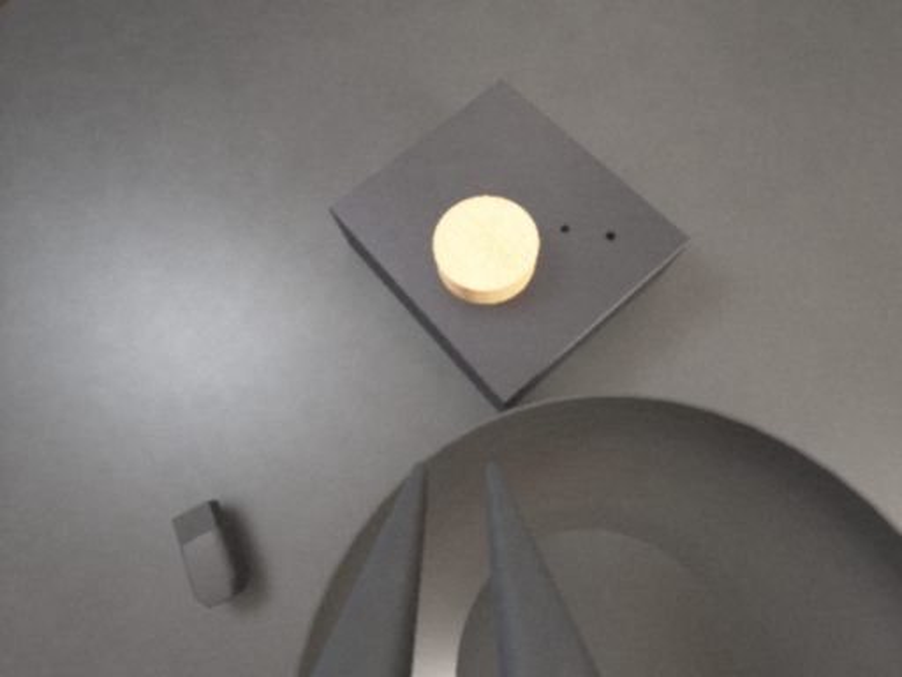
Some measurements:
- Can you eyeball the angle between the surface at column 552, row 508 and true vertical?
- About 56°
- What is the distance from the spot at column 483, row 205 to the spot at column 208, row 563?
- About 18.7 cm
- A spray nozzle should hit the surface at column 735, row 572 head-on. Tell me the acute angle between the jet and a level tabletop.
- About 55°
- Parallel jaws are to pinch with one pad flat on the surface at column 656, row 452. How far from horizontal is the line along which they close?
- About 43°
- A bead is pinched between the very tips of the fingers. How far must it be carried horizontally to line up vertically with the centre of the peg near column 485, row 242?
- About 9.5 cm
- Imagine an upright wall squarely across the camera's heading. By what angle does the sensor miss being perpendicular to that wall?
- About 18°
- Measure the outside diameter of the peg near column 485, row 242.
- About 4.3 cm
